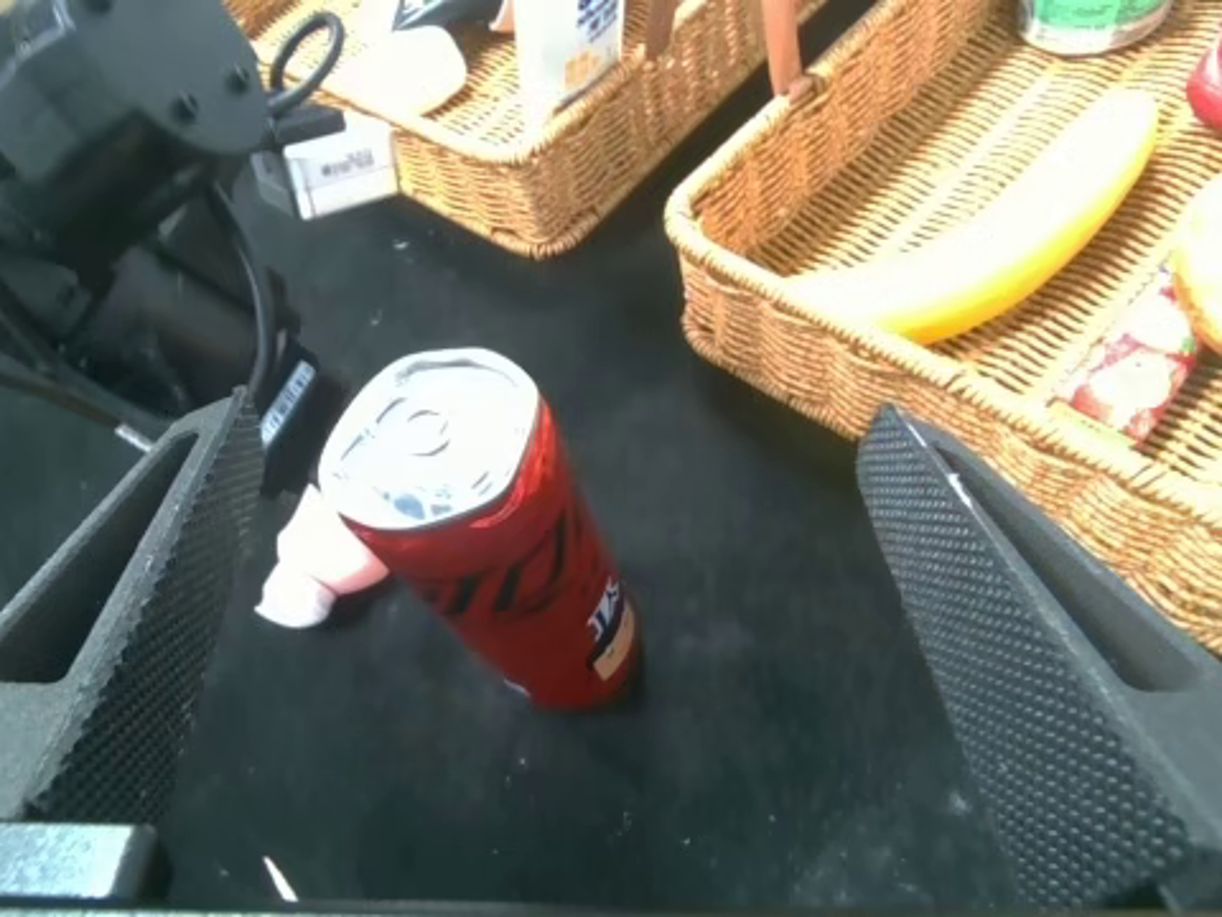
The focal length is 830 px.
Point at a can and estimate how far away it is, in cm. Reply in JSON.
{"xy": [444, 469], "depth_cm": 19.6}
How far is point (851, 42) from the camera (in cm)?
34.9
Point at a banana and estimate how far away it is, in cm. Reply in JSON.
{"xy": [930, 291], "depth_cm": 30.9}
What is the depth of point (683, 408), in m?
0.36
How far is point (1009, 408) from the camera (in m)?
0.25
